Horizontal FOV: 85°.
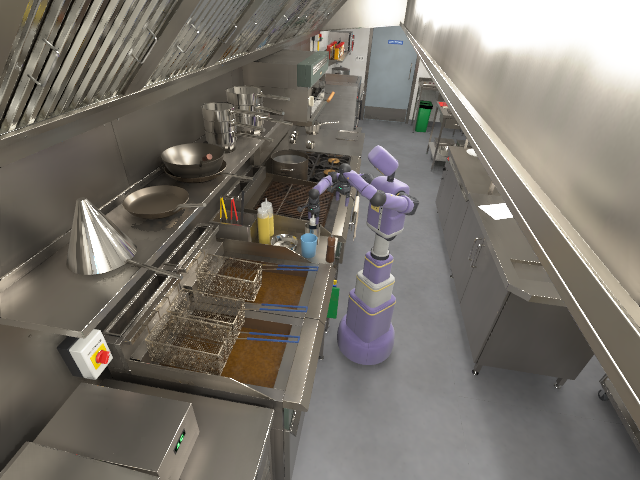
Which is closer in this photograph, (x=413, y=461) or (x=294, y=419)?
(x=294, y=419)

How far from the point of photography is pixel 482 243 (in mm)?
2584

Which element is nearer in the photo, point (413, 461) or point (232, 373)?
point (232, 373)

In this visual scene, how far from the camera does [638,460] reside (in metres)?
2.104

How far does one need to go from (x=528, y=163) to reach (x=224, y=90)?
6.986 feet

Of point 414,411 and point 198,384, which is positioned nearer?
point 198,384

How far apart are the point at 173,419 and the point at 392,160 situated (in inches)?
58.32

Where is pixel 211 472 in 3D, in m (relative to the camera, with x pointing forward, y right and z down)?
(1.164, -0.363, 0.777)

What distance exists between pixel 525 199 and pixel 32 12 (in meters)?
0.800

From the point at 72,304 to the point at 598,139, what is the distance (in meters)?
1.148

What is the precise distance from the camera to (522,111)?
532 millimetres

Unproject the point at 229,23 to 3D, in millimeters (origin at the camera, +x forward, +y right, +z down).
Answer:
(1436, -373, -893)

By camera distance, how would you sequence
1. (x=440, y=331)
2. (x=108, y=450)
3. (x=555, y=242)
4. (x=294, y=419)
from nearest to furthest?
1. (x=555, y=242)
2. (x=108, y=450)
3. (x=294, y=419)
4. (x=440, y=331)

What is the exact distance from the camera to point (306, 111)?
255.3 centimetres

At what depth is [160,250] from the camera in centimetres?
117.1

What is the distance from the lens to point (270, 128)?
2.290 meters

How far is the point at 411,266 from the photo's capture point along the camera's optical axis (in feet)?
11.706

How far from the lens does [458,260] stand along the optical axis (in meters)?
3.125

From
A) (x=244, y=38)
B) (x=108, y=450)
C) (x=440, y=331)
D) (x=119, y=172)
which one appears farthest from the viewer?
(x=440, y=331)

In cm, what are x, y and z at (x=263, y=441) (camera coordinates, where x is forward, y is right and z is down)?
(125.4, -20.3, 72.5)

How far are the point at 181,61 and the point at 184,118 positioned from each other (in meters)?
0.511

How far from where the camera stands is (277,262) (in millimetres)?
2068

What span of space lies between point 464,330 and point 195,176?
2.437 m
